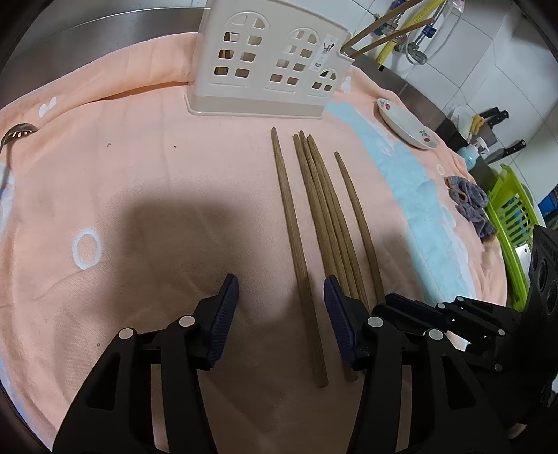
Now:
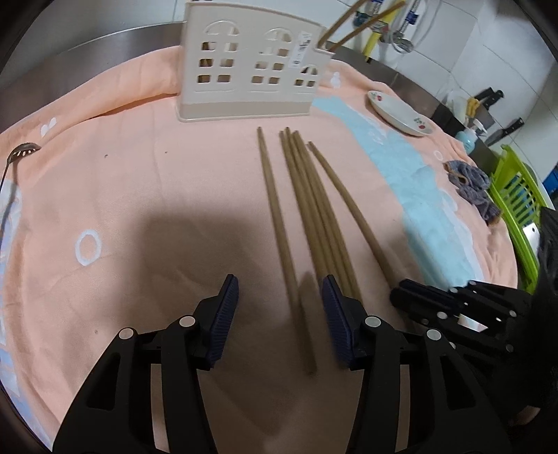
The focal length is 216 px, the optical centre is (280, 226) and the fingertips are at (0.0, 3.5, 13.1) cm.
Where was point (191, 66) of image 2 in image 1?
[210, 56]
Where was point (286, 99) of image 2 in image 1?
[301, 101]
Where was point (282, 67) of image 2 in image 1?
[303, 68]
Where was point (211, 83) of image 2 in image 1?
[228, 77]
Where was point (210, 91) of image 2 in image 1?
[226, 85]
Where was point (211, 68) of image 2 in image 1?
[230, 61]
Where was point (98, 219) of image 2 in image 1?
[98, 217]
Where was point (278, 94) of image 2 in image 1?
[294, 95]
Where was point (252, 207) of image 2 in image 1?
[266, 214]
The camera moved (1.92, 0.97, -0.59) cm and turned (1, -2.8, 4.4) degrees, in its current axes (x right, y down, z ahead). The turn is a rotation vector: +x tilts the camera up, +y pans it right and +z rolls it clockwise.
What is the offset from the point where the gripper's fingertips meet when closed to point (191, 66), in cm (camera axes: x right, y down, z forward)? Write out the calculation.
In image 1: (210, 56)
Lens distortion: too large to triangulate
Depth by eye ≈ 15.8 cm
Right of the camera ≈ -8.9 cm
Down from the camera ≈ -16.0 cm
Offset = (right, down, depth) − fingertips = (-8.9, -16.0, 15.8) − (0.0, 3.5, 13.1) = (-8.9, -19.5, 2.7) cm
Between the fingers? no
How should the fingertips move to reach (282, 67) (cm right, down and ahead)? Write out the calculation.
In image 1: (303, 68)
Lens distortion: too large to triangulate
Depth by eye ≈ 20.2 cm
Right of the camera ≈ 0.2 cm
Down from the camera ≈ -18.4 cm
Offset = (right, down, depth) − fingertips = (0.2, -18.4, 20.2) − (0.0, 3.5, 13.1) = (0.2, -21.9, 7.1) cm
Between the fingers? no
